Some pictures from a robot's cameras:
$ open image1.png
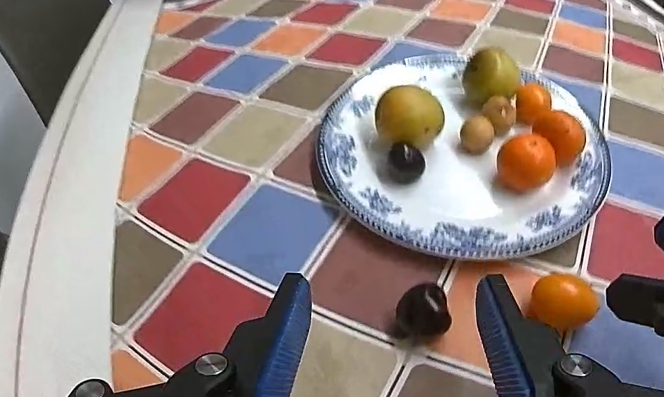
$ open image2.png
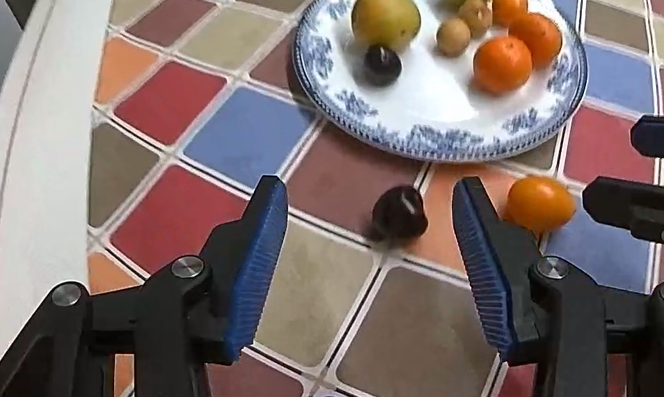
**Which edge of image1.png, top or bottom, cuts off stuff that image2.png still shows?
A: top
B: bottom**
B: bottom

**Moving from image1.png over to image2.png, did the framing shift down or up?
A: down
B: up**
A: down

